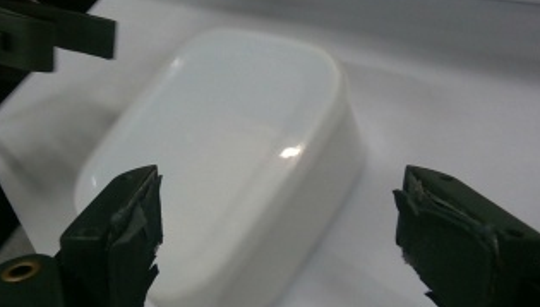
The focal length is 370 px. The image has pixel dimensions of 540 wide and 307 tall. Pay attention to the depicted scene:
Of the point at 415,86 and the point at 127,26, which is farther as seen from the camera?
the point at 127,26

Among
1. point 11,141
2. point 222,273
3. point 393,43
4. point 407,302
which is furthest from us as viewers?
point 11,141

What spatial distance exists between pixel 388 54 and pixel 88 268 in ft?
0.680

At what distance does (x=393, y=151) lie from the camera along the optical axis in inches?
7.64

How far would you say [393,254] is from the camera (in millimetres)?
168

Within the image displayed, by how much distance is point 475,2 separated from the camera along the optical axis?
21.8 cm

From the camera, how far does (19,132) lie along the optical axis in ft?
1.225

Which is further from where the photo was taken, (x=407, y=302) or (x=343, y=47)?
(x=343, y=47)

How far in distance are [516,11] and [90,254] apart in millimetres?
232

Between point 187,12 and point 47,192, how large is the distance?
20.5cm

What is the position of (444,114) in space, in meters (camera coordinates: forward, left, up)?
(0.193, -0.087, 0.020)

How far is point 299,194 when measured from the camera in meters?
0.204

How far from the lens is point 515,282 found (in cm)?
6.6

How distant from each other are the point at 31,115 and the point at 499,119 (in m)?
0.413

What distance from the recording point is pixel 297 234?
193 millimetres

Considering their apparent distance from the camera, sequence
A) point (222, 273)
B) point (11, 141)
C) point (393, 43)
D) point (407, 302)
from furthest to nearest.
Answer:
point (11, 141) → point (393, 43) → point (222, 273) → point (407, 302)

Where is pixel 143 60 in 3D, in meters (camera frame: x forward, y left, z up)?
(0.342, 0.118, 0.086)

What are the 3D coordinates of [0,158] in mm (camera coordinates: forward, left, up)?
(365, 278, -5)

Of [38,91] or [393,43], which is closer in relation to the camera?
[393,43]

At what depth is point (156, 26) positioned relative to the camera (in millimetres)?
362

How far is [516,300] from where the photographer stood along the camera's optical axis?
6.7 cm

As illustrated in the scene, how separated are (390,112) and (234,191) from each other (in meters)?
0.095

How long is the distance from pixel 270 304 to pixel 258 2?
237 millimetres
